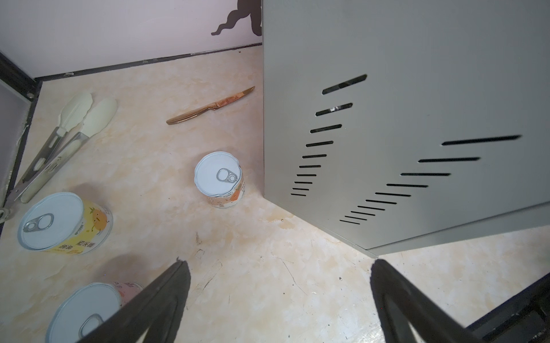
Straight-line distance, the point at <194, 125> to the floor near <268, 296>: 13 inches.
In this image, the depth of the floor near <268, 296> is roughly 11 inches.
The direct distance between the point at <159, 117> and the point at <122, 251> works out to 10 inches.
